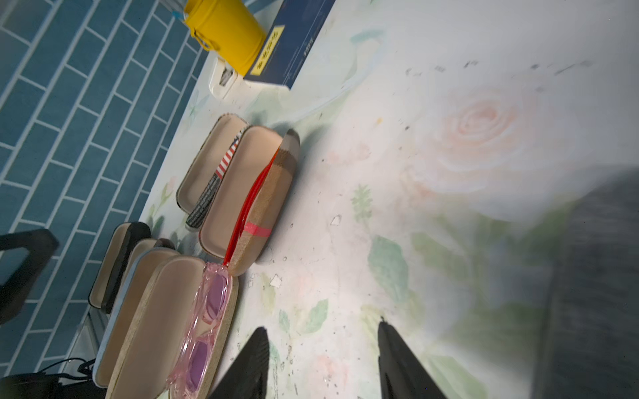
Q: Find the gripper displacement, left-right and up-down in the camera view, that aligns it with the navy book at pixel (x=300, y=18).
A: 3.5 cm left and 17.8 cm up, roughly.
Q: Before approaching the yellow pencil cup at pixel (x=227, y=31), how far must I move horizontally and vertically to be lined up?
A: Just 15.7 cm left and 16.2 cm up.
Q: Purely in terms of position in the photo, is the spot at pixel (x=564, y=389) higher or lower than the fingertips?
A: In the photo, the spot at pixel (x=564, y=389) appears lower than the fingertips.
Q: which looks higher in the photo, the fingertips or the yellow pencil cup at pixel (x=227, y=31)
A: The yellow pencil cup at pixel (x=227, y=31) is higher in the photo.
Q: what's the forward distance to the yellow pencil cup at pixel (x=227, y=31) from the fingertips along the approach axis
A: About 38.8 cm.
